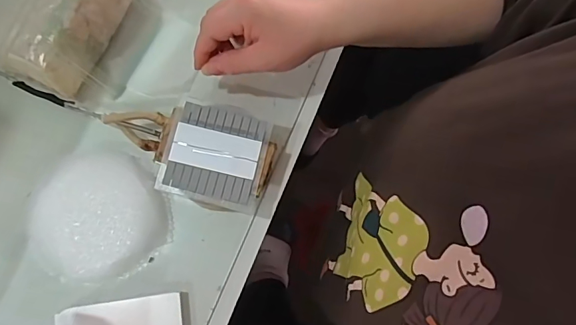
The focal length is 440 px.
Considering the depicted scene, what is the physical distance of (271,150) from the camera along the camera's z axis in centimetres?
39.5

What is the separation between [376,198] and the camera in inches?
13.99

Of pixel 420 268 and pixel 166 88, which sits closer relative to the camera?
pixel 420 268

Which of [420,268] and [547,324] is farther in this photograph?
[420,268]

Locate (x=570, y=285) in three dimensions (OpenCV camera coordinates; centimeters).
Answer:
(13.6, 5.9, 21.1)

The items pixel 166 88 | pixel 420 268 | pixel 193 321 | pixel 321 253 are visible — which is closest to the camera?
pixel 420 268

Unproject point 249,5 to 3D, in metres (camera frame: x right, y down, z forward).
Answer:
(-0.031, -0.124, 0.347)

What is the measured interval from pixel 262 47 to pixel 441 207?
0.189 m

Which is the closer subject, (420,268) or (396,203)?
(420,268)

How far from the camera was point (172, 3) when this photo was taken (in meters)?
0.463

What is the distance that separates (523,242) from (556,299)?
0.114ft

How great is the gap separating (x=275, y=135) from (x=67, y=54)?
0.204 m

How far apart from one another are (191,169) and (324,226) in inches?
24.51

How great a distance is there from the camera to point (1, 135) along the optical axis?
42.1cm

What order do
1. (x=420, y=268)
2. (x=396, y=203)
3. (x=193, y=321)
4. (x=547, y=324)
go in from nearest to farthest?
(x=547, y=324) → (x=420, y=268) → (x=396, y=203) → (x=193, y=321)

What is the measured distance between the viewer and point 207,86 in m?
0.447

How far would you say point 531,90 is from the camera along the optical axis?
0.260m

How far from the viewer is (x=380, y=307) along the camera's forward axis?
29.9cm

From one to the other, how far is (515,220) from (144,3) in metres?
0.385

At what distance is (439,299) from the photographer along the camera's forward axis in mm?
267

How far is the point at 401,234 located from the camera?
0.310 meters

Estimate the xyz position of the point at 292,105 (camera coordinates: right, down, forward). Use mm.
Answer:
(4, -59, 452)

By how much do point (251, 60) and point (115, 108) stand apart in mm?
163
